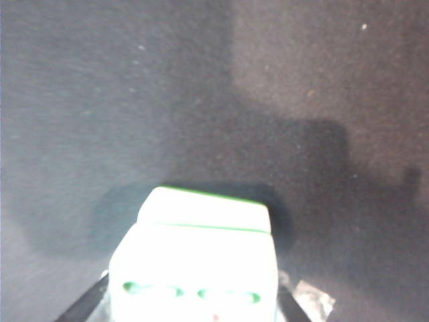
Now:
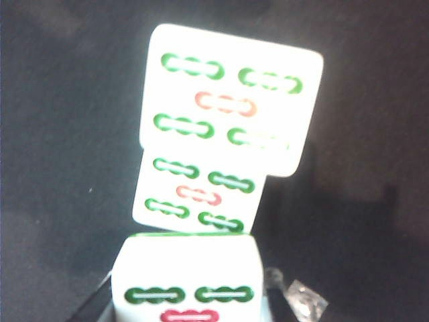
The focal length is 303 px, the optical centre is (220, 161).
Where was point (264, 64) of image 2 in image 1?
[211, 273]
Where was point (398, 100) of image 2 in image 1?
[368, 216]
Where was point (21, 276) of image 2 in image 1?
out of view
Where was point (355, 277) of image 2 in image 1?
out of view
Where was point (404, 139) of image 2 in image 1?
[378, 249]
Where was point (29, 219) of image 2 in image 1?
out of view
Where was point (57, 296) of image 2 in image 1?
out of view
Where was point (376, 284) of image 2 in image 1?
out of view
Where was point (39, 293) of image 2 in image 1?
out of view
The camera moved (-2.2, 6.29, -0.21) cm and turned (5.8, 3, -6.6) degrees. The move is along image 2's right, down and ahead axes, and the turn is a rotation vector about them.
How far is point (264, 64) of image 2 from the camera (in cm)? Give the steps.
In image 1: (211, 273)
Lens distortion: small
Without the rotation = (211, 273) rotated by (-5.8, -3, 6.6) degrees = (179, 307)
Disparity in y = 307 - 64 = 243 px
Pixels from centre = 307 - 161 = 146 px
Depth = (focal length * move down - pixels from centre * move ahead) / disparity = (303 * 6.29 - 146 * (-0.21)) / 243 = (1905.87 - (-30.66)) / 243 = 1936.53 / 243 = 8.0 cm
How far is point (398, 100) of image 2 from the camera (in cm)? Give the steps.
In image 1: (368, 216)
Lens distortion: small
Without the rotation = (368, 216) rotated by (-5.8, -3, 6.6) degrees = (343, 263)
Disparity in y = 263 - 100 = 163 px
Pixels from centre = 263 - 161 = 102 px
Depth = (focal length * move down - pixels from centre * move ahead) / disparity = (303 * 6.29 - 102 * (-0.21)) / 163 = (1905.87 - (-21.42)) / 163 = 1927.29 / 163 = 11.8 cm
